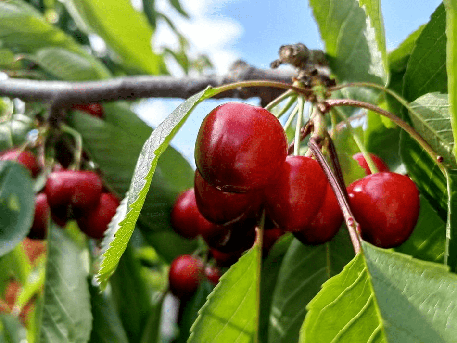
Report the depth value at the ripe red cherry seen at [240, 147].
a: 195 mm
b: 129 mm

a

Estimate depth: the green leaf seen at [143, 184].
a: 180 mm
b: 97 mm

a

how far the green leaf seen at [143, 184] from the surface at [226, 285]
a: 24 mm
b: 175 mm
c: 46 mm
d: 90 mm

c

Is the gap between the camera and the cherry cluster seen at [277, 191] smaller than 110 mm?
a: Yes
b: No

b

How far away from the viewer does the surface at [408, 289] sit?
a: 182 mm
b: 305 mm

a

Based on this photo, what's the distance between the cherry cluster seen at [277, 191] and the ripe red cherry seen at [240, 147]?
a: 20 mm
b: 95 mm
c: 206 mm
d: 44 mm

a

